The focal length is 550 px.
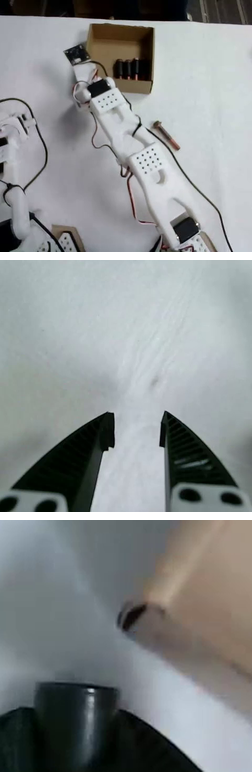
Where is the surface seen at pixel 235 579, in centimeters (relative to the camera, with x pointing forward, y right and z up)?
(12.1, 2.4, 1.4)

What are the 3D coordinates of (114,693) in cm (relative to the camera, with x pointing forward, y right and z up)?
(11.8, -0.3, -1.0)

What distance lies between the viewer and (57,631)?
12.0 cm

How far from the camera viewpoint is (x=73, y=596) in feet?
0.395

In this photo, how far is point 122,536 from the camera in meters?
0.121

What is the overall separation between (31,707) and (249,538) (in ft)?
0.197

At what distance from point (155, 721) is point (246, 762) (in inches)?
0.84

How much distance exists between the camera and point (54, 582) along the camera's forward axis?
4.73 inches

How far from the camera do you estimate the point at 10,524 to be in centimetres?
12.0

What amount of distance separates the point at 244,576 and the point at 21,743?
0.059m

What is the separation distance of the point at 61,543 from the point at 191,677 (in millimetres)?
41

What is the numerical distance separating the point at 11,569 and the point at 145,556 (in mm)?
29

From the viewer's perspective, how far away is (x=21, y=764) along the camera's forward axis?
0.367ft

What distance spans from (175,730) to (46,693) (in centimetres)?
2.9

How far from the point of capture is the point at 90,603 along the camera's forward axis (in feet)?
0.395

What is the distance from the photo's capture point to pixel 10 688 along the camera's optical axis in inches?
4.69

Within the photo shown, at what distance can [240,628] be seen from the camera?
4.73 inches

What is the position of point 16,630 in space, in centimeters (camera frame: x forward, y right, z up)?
(12.0, -2.4, 0.3)
